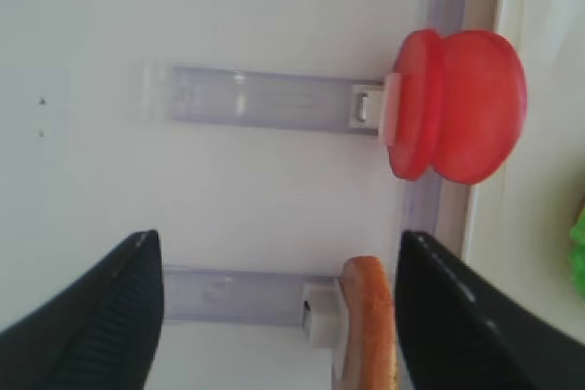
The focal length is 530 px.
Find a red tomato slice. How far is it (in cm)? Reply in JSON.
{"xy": [420, 57], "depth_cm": 25.5}
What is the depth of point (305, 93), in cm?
32.5
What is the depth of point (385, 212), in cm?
33.4
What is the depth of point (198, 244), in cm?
33.3
